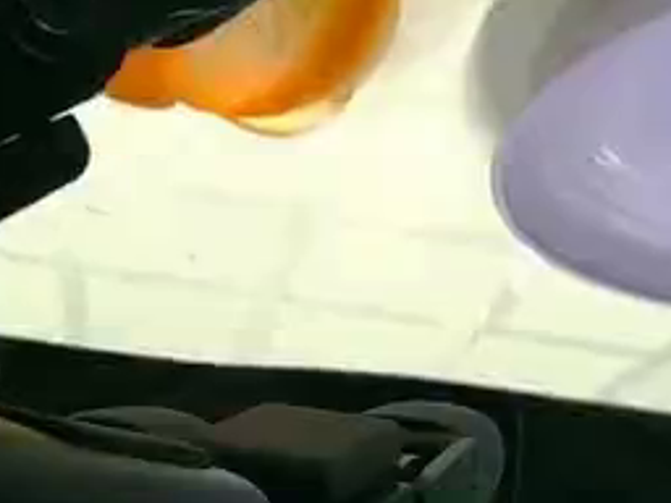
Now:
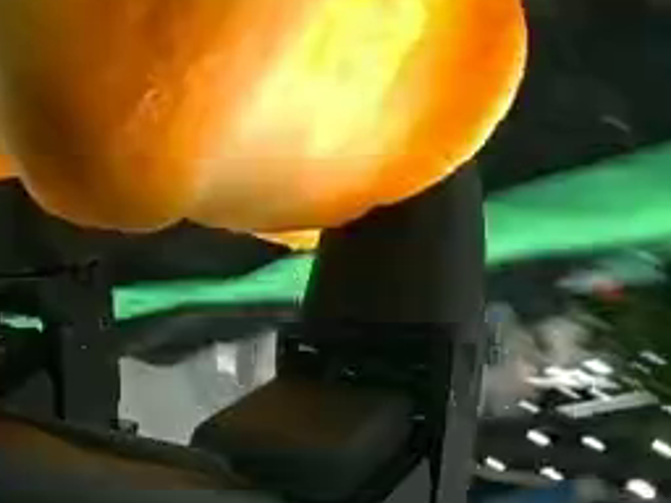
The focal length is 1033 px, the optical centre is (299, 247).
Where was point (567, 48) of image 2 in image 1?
out of view
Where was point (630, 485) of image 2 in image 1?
out of view
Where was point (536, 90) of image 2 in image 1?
out of view
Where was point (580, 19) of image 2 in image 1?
out of view
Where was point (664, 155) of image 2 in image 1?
out of view
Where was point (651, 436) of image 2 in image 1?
out of view
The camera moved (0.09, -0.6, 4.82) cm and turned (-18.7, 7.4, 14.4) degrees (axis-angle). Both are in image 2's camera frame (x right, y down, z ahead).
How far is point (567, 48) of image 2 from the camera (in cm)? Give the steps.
Same point in image 1: out of view, so can't triangulate
Depth by eye ≈ 90.8 cm
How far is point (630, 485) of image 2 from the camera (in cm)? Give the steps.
Same point in image 1: out of view, so can't triangulate
Depth by eye ≈ 516.5 cm
